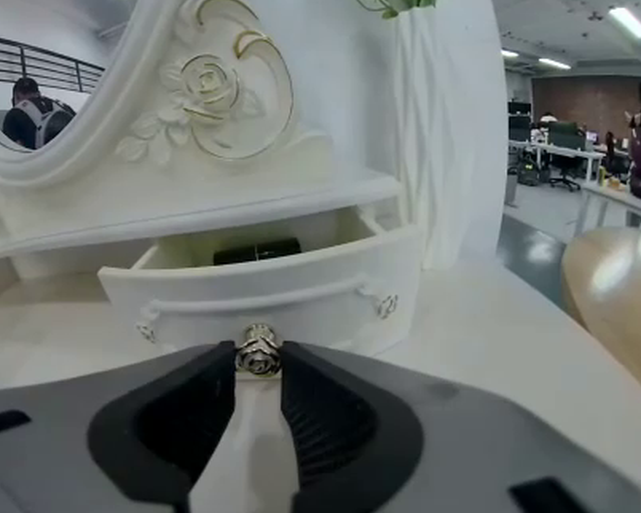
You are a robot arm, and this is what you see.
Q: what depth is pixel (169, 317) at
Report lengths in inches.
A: about 4.3 in
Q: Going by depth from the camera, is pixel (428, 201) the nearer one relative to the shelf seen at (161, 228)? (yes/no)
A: no
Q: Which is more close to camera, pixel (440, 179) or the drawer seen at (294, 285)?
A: the drawer seen at (294, 285)
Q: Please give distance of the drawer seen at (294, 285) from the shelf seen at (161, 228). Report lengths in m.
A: about 0.092 m
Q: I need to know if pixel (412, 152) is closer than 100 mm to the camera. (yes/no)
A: no
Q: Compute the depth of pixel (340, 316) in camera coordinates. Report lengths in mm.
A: about 129 mm
